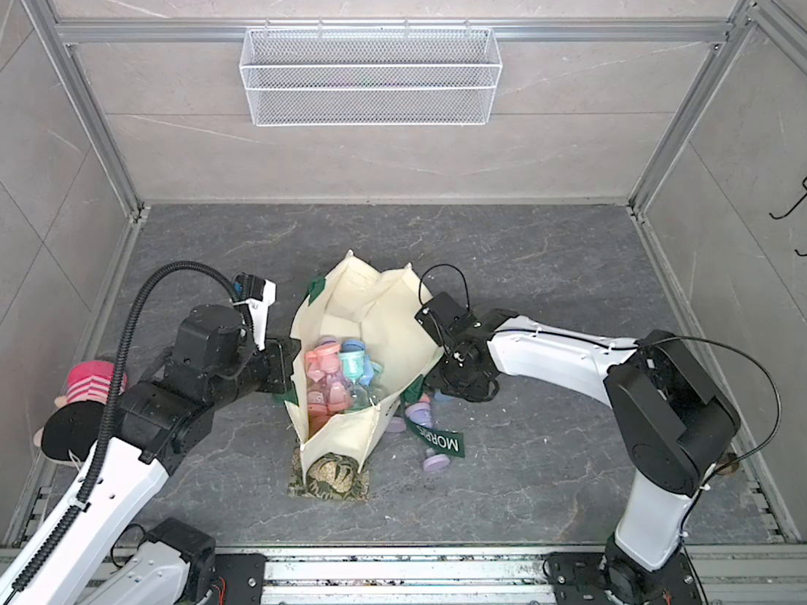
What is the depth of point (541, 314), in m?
1.049
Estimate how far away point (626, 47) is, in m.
0.980
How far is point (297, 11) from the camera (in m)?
0.923
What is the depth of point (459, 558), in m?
0.786
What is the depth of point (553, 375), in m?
0.597
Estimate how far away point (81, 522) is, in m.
0.444
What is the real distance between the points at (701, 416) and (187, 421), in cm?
49.0
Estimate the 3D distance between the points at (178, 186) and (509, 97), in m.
0.760
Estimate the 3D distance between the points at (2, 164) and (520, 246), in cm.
97.4
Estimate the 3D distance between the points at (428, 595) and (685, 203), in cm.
92.2
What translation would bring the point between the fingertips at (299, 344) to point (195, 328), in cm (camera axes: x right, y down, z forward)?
-8.1, -5.5, -21.6
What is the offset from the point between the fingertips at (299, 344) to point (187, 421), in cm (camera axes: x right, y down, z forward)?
-8.0, 3.1, -24.0
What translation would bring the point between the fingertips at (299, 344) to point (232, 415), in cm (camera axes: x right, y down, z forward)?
-13.5, 15.2, 16.5
